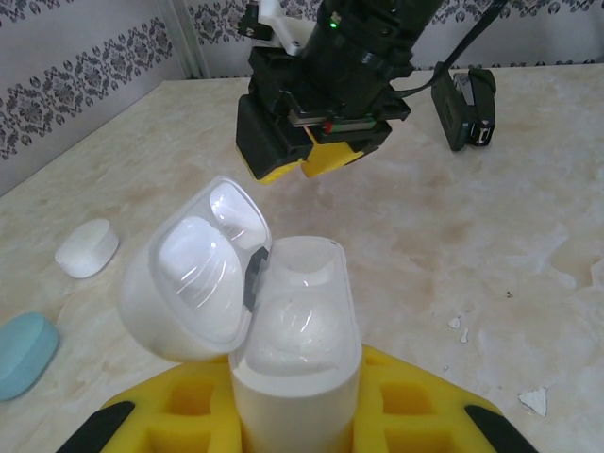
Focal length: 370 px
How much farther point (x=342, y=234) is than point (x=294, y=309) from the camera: 24.4 centimeters.
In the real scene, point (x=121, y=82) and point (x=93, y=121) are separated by 9.1 centimeters, point to point.
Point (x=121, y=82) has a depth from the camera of 63.4 centimeters.
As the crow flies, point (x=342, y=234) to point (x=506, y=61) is 46.0 centimeters.
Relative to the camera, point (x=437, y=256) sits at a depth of 27.8 centimeters.
